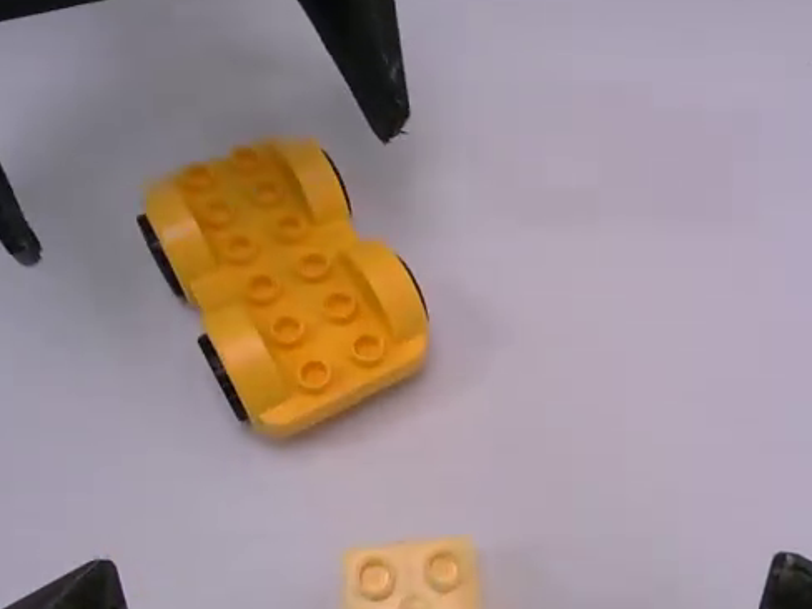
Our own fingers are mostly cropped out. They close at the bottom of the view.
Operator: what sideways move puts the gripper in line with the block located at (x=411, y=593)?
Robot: Left by 0.8 cm
